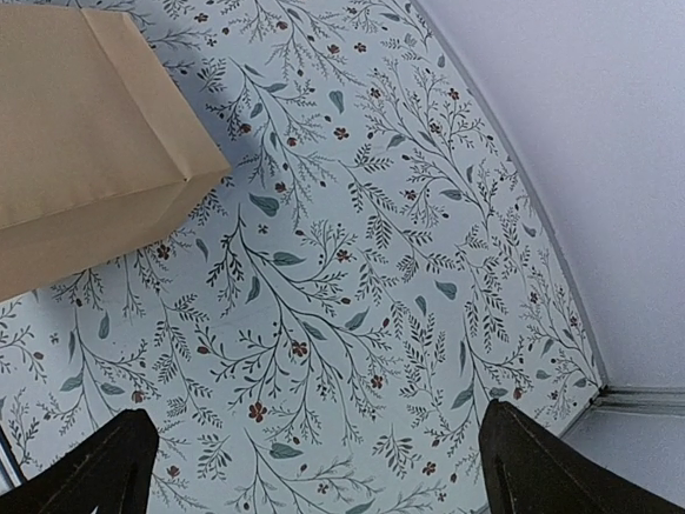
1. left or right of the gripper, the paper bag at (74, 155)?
My answer: left.
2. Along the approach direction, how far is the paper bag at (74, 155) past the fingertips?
Approximately 14.9 centimeters.
